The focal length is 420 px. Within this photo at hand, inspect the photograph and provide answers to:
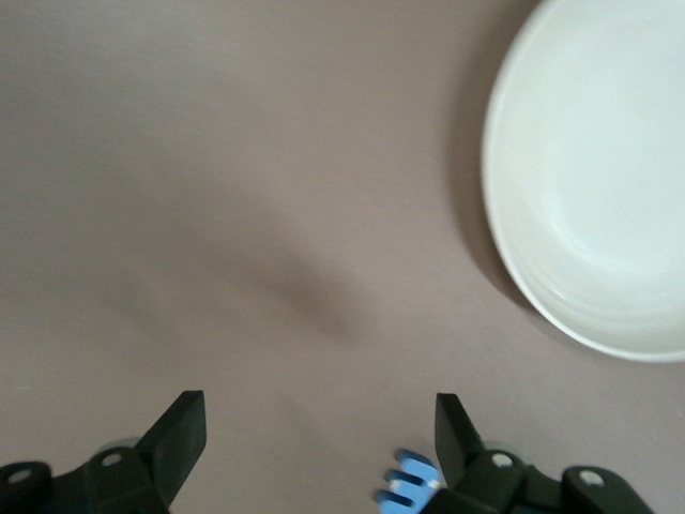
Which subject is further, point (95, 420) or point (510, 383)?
point (510, 383)

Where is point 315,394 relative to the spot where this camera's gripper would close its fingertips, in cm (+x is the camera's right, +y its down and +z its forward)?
(-0.6, 0.9, 5.8)

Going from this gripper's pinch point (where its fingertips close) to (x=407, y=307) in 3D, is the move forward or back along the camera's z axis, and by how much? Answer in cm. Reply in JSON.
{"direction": "forward", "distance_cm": 5.6}

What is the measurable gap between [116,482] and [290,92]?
16.9cm

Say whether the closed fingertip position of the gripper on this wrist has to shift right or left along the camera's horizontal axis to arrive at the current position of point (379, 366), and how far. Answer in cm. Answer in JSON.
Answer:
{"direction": "right", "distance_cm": 2.8}

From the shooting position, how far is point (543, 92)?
0.20m

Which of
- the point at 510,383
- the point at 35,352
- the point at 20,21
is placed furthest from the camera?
the point at 510,383

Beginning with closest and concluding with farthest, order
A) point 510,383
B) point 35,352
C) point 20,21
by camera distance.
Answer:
point 20,21, point 35,352, point 510,383

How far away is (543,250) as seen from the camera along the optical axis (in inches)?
8.60

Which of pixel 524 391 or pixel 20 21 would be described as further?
pixel 524 391

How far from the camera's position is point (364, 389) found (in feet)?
0.74

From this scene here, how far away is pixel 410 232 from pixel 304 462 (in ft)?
0.45

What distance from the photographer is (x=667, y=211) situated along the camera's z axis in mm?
224

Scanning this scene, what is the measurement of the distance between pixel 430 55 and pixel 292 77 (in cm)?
6.8

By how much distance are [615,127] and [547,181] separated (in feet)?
0.15

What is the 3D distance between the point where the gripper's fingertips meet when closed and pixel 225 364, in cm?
7.3

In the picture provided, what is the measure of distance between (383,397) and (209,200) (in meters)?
0.14

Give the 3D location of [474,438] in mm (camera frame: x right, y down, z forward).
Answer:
(37, 51, 119)

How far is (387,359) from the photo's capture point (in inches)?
8.80

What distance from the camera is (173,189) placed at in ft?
0.65

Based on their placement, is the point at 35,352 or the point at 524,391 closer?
the point at 35,352

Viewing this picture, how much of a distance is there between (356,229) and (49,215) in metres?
0.15

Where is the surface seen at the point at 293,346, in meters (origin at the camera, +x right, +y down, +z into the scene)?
(-0.027, 0.044, 0.217)

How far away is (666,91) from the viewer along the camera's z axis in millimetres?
212

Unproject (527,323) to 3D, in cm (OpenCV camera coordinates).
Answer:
(10.1, 3.5, 22.9)

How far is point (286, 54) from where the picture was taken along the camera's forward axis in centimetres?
19.5

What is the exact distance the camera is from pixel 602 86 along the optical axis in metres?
0.21
